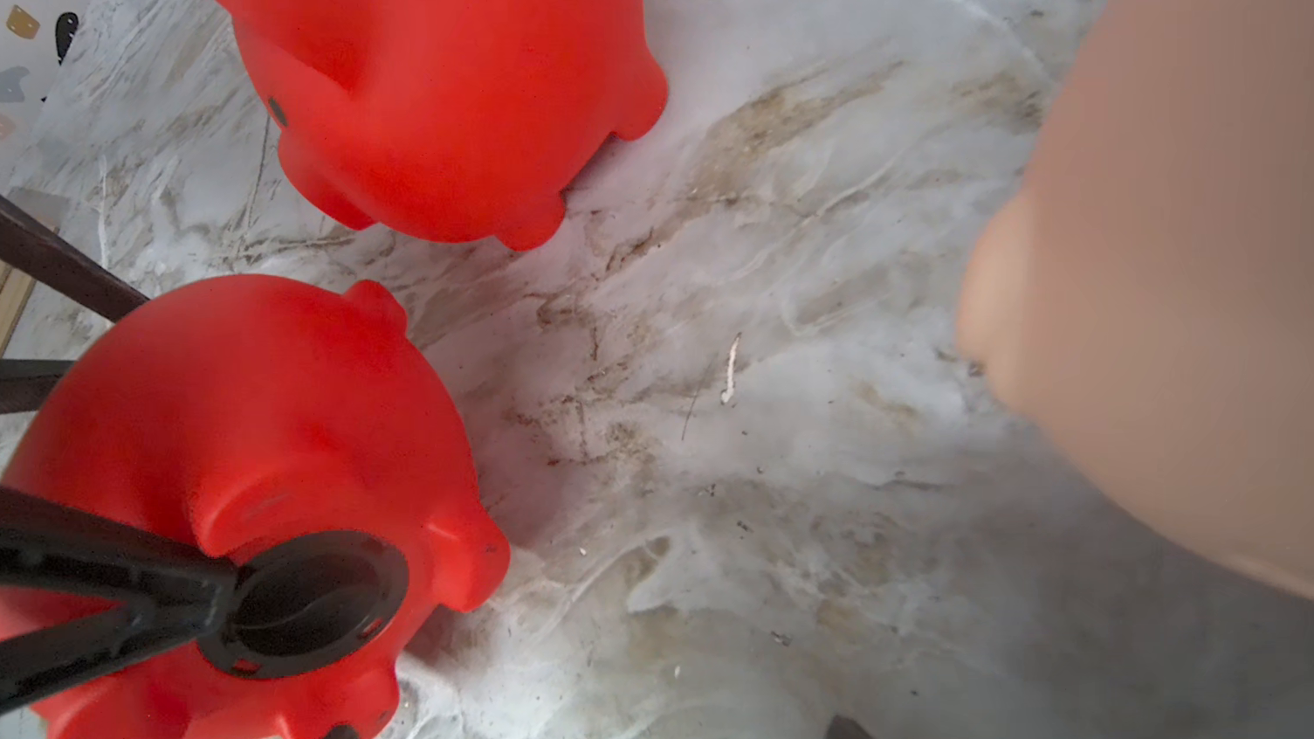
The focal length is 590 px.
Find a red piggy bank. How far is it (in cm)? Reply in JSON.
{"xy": [439, 27], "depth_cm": 13.2}
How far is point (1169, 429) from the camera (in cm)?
7.4
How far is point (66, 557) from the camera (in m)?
0.094
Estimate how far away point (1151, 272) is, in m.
0.070
